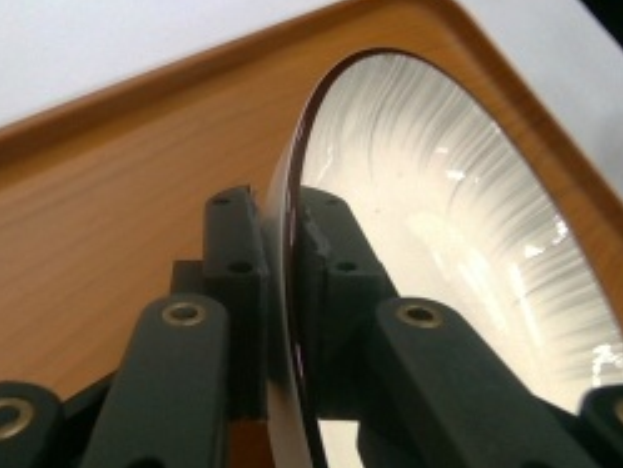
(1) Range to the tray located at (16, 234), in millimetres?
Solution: 125 millimetres
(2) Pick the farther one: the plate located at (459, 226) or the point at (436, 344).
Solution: The plate located at (459, 226)
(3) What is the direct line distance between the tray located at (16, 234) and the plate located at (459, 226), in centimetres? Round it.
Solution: 15 centimetres
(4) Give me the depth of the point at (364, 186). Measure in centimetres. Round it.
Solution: 19 centimetres
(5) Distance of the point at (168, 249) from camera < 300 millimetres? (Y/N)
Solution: Y
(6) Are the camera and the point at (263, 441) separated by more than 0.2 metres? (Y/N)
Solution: N
